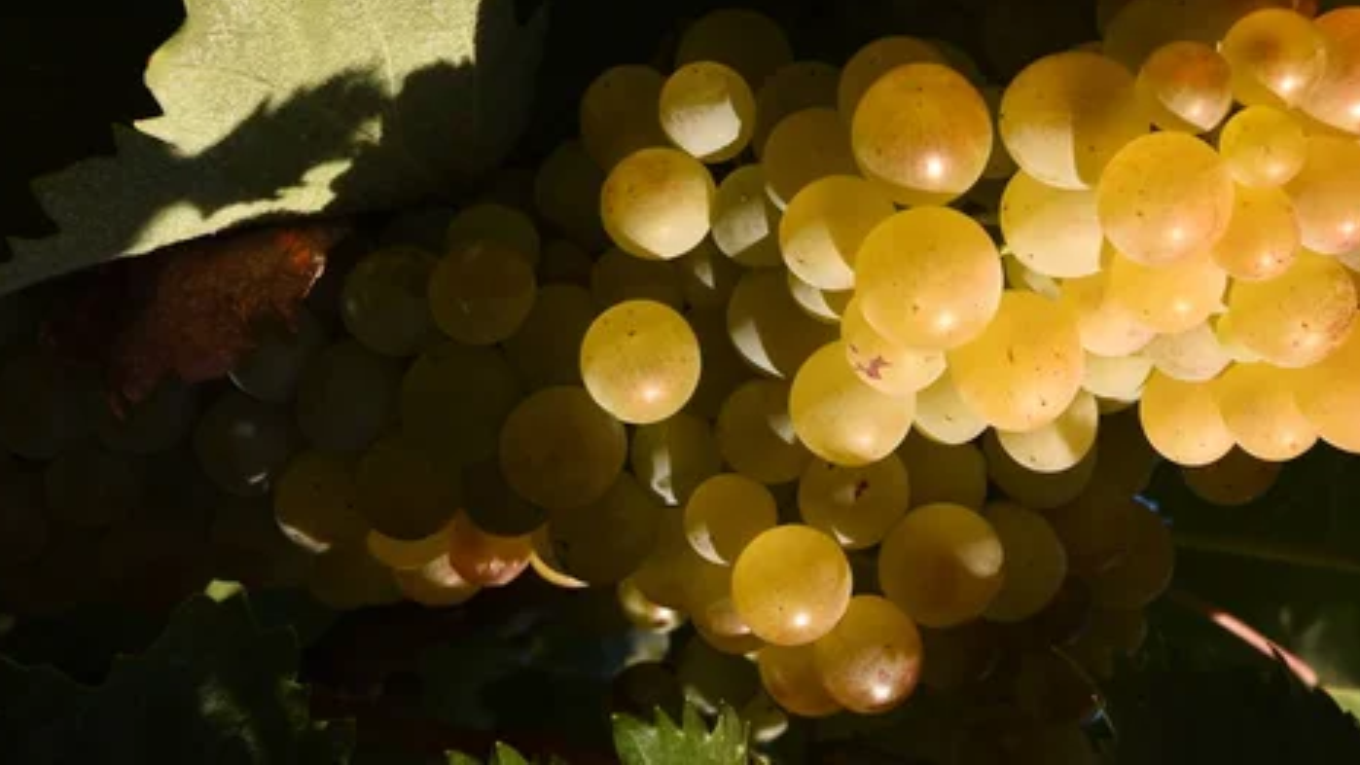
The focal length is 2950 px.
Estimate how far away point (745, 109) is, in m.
0.338
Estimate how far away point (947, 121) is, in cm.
31.8
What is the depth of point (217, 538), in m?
0.355
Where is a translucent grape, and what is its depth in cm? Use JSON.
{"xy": [1022, 363], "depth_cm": 32.2}
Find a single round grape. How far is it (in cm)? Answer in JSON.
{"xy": [929, 278], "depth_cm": 31.6}
